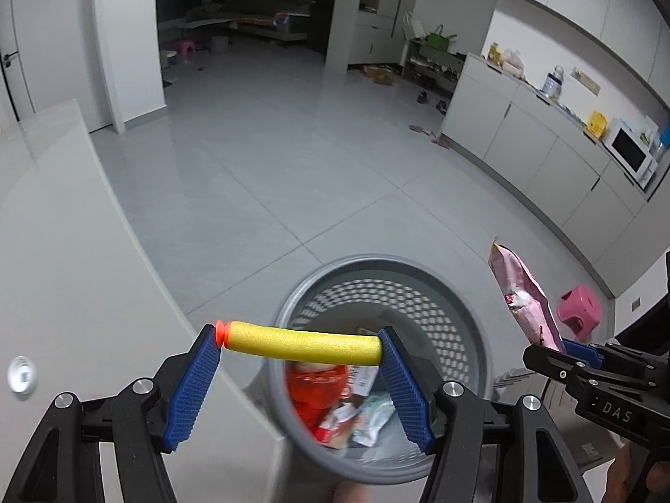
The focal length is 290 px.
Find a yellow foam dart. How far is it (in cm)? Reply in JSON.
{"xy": [302, 346], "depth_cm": 11.1}
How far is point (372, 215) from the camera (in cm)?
142.9
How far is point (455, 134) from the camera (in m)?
1.938
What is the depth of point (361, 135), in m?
1.943
